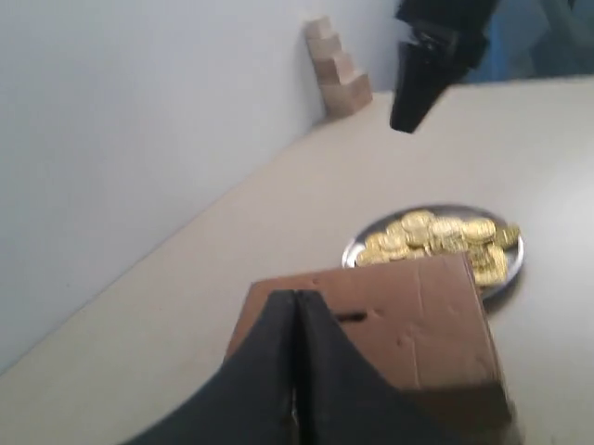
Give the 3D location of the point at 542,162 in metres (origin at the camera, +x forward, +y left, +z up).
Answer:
(0.639, -0.343, 0.054)

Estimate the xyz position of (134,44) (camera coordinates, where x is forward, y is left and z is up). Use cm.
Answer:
(71.5, 25.0, 24.5)

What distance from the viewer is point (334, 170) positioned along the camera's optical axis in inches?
32.92

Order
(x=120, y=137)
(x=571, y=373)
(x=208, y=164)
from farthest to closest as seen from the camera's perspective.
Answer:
(x=208, y=164), (x=120, y=137), (x=571, y=373)

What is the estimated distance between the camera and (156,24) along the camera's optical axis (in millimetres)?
739

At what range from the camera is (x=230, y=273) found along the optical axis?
2.138ft

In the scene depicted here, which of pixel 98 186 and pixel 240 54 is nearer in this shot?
pixel 98 186

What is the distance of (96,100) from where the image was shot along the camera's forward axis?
68.1 centimetres

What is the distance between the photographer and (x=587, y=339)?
1.267ft

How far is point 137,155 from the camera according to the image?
0.744 m

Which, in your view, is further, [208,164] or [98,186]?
[208,164]

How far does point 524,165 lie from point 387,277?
38.5 cm

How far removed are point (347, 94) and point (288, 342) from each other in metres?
1.001

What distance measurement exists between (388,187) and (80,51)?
495 millimetres

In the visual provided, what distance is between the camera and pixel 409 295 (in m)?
0.351

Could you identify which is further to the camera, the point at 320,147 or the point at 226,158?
the point at 320,147

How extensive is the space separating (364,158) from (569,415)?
559 millimetres

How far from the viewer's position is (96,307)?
0.693 meters

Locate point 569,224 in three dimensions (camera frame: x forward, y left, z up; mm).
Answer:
(515, -306, -26)

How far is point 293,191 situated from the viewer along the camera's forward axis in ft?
2.662

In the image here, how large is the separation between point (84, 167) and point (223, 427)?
69.4 cm

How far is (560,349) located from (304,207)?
0.431m

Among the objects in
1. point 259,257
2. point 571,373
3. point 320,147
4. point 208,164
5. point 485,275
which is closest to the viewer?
point 571,373
